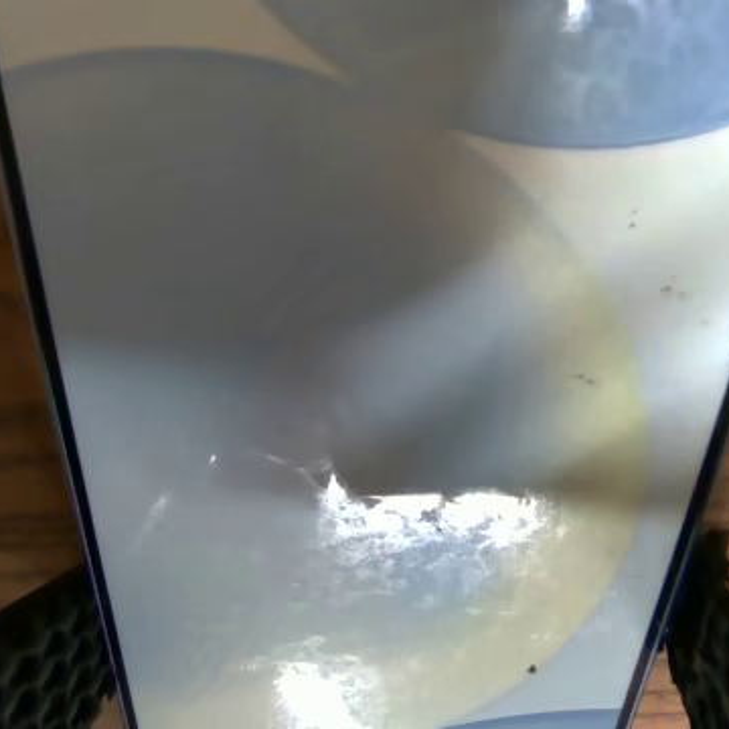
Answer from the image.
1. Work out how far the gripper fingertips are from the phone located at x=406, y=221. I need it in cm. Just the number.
5.6
